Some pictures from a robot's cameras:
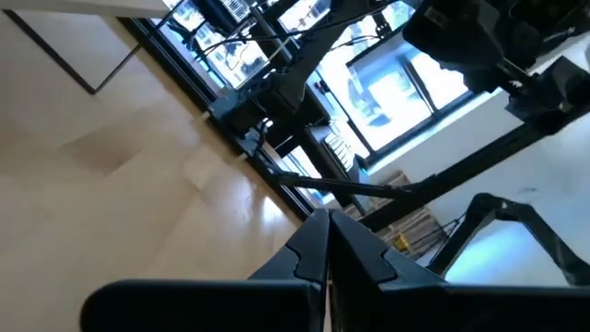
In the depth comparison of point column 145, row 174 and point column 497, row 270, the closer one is point column 145, row 174.
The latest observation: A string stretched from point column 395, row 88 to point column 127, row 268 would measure 145 in.
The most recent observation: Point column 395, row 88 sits 140 in from the camera.
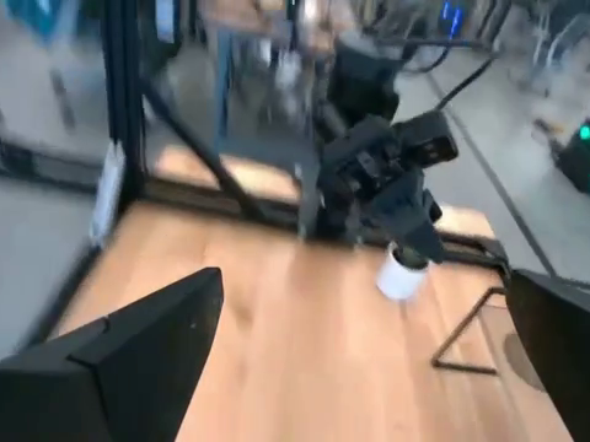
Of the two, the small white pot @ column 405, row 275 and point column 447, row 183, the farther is point column 447, row 183.
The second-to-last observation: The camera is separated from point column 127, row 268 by 11 in.
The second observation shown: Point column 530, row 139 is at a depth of 151 in.
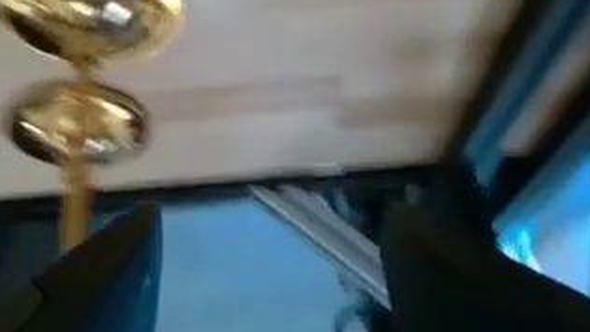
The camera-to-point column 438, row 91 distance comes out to 12 in.
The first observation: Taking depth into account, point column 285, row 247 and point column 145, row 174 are 13 in apart.
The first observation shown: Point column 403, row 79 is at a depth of 138 in.
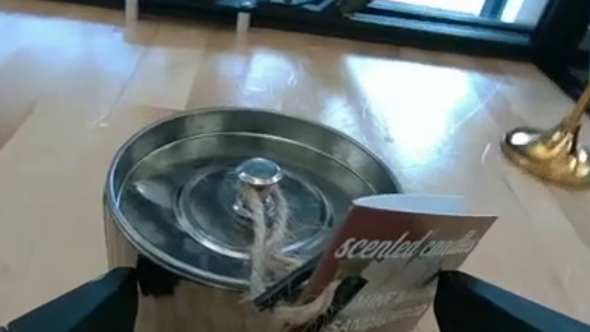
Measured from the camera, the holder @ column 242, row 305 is 4 in away.
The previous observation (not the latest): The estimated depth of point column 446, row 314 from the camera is 3 in.
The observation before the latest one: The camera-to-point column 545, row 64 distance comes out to 10 in.
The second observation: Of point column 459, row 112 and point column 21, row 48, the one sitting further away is point column 459, row 112.
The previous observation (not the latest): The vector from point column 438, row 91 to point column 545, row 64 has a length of 2 in.
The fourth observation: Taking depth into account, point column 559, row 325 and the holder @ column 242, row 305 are 2 in apart.
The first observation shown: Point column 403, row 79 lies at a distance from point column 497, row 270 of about 88 in.
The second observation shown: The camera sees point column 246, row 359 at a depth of 21 in.
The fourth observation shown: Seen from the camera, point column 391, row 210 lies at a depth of 3 in.
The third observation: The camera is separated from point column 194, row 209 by 15 in.
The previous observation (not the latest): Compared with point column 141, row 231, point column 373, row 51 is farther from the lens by 7 in.
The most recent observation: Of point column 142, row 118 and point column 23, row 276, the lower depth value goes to point column 23, row 276.
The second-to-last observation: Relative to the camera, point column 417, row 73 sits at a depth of 11 in.
